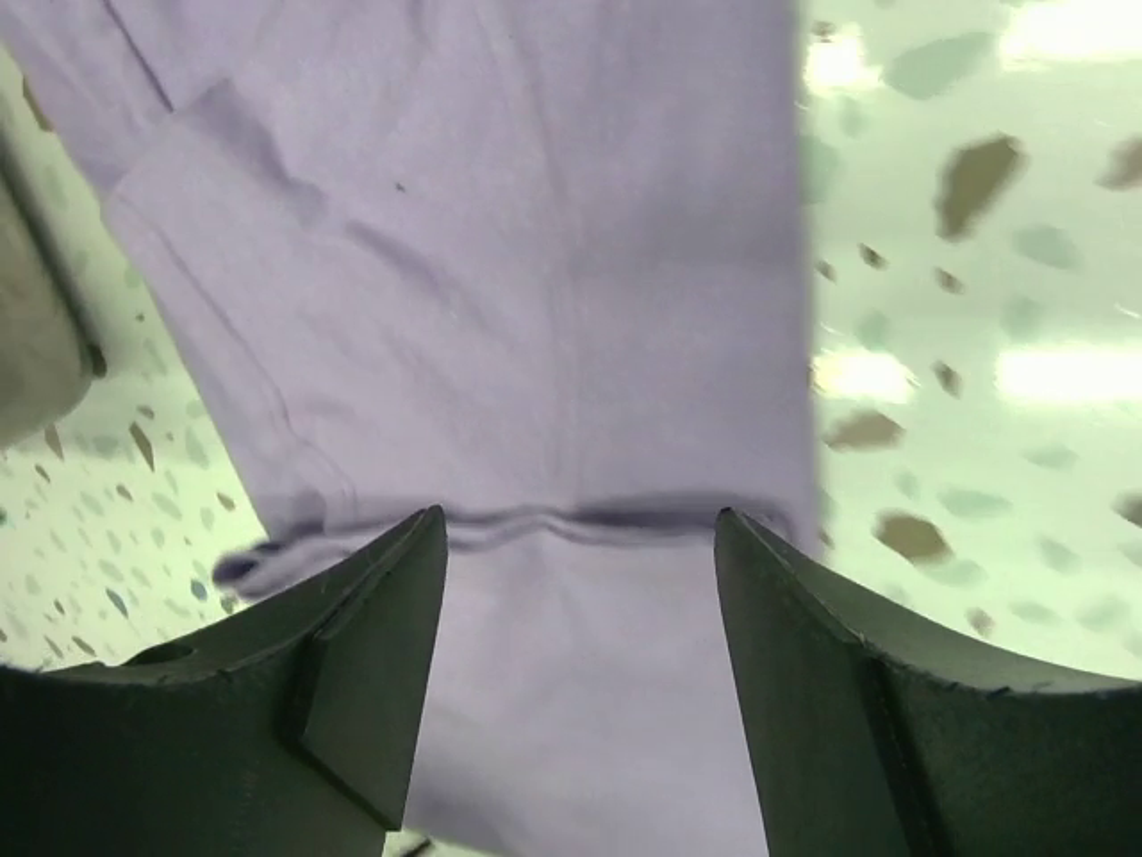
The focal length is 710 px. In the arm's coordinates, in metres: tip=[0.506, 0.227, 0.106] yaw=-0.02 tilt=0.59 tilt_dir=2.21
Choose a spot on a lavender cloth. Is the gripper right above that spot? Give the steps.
Lavender cloth: pixel (466, 250)
Where the gripper would land: (684, 395)
Error right in the picture ≈ -0.073 m
Error up in the picture ≈ 0.042 m
Picture right, in the arm's axes = (cos(yaw), sin(yaw)) = (cos(-0.02), sin(-0.02)) = (1.000, -0.020)
Picture up, in the arm's axes = (-sin(yaw), cos(yaw)) = (0.020, 1.000)
Move = error right × picture right + error up × picture up = -0.073 × (1.000, -0.020) + 0.042 × (0.020, 1.000) = (-0.072, 0.043) m
New position = tip + move = (0.506, 0.227) + (-0.072, 0.043) = (0.434, 0.270) m
Distance to move = √((-0.072)² + 0.043²) = 0.084 m
Lined up (within 0.02 m)? 0.084 ≥ 0.02, so no
